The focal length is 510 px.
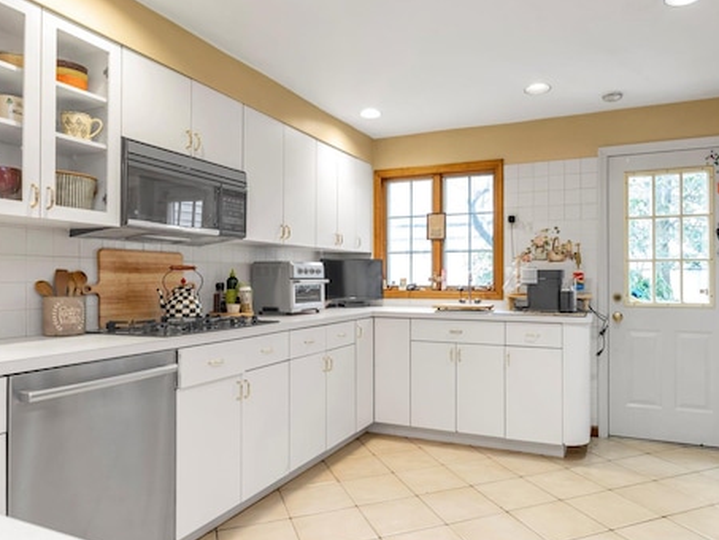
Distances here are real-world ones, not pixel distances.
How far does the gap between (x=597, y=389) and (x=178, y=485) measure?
293 centimetres

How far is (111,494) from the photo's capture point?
1.90 meters

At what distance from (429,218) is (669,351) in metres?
2.08

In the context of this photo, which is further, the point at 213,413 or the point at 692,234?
the point at 692,234

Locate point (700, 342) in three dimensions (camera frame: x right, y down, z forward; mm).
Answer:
(2376, 502, 3417)

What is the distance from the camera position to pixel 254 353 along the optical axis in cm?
257

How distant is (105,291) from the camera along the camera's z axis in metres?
2.51

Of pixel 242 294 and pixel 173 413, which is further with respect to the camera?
pixel 242 294

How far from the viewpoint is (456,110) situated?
378cm

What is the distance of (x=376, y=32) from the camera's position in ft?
8.56

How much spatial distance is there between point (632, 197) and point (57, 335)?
12.0 ft

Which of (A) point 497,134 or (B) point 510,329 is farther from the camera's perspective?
(A) point 497,134

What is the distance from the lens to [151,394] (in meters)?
2.04

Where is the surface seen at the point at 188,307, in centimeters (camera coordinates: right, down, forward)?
(-89, 19, 275)

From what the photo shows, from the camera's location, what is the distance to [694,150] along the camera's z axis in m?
3.44

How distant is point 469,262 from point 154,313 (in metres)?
2.49

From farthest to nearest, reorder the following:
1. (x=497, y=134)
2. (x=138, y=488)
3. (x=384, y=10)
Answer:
(x=497, y=134) > (x=384, y=10) > (x=138, y=488)

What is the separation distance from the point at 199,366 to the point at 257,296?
1188mm

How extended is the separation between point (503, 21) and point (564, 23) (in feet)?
0.99

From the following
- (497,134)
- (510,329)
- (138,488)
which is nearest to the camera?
(138,488)

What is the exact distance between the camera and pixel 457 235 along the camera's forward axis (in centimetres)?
429

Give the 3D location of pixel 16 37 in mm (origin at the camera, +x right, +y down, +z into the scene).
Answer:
(-1286, -878, 2014)

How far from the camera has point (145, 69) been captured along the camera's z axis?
95.0 inches
